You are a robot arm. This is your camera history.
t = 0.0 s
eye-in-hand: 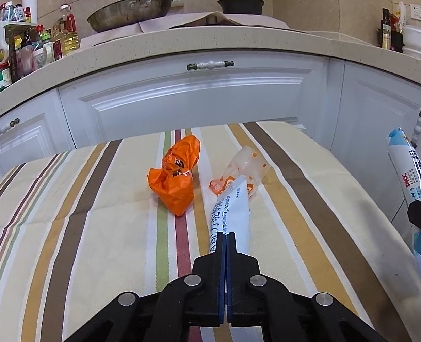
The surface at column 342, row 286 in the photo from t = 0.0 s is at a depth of 0.13 m.
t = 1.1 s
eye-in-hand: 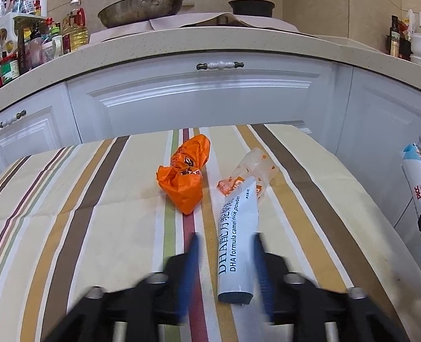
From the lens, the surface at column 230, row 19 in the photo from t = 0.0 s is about 0.46 m away.
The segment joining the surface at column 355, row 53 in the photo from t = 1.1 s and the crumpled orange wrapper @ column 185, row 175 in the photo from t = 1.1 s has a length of 0.62 m.
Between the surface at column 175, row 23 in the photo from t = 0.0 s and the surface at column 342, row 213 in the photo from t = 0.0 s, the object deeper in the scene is the surface at column 175, row 23 in the photo from t = 0.0 s.
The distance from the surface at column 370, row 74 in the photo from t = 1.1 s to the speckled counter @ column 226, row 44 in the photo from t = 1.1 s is 0.43 m.
